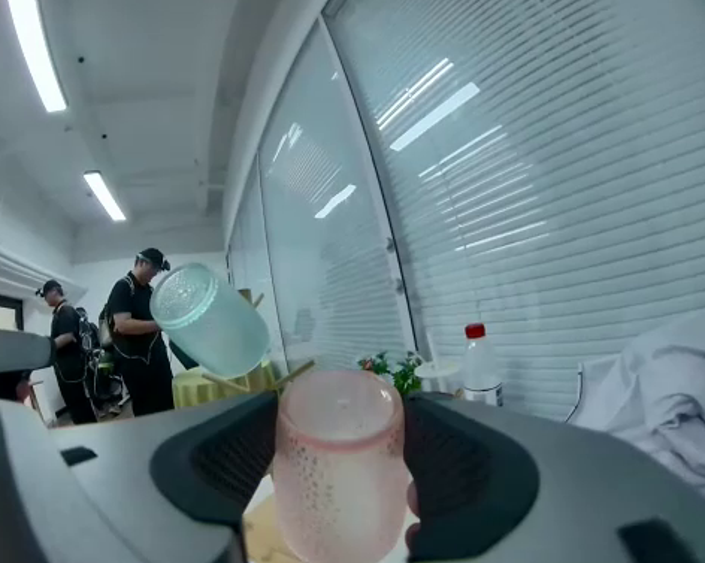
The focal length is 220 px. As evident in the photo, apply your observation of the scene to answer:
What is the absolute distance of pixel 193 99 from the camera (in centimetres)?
172.2

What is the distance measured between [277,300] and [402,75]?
133.7cm

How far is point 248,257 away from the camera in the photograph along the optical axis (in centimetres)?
209.5

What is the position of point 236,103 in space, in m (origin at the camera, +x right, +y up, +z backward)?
(-1.306, 2.054, -2.005)

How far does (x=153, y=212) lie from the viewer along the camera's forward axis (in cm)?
332.5

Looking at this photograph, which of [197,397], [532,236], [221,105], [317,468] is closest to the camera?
[317,468]

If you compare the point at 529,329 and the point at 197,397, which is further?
the point at 197,397

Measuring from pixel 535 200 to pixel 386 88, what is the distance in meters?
0.50

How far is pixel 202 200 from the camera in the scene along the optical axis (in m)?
3.53

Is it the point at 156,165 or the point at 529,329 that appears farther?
the point at 156,165

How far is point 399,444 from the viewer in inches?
3.25

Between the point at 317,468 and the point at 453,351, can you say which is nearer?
the point at 317,468

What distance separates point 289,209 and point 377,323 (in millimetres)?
799

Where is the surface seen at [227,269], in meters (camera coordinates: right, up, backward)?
(-2.401, 0.232, -3.986)

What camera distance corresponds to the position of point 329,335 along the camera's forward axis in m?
0.91

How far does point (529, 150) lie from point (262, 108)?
5.928 ft

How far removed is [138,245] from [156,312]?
4923 millimetres

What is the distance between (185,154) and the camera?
2.45 m

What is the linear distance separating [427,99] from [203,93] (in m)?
2.54

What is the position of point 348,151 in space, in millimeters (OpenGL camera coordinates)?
(-9, 424, -676)

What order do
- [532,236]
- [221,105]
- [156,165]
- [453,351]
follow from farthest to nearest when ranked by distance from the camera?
[156,165] > [221,105] > [453,351] > [532,236]

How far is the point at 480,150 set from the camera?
37.2 cm

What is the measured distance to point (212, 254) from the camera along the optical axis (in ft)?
12.78
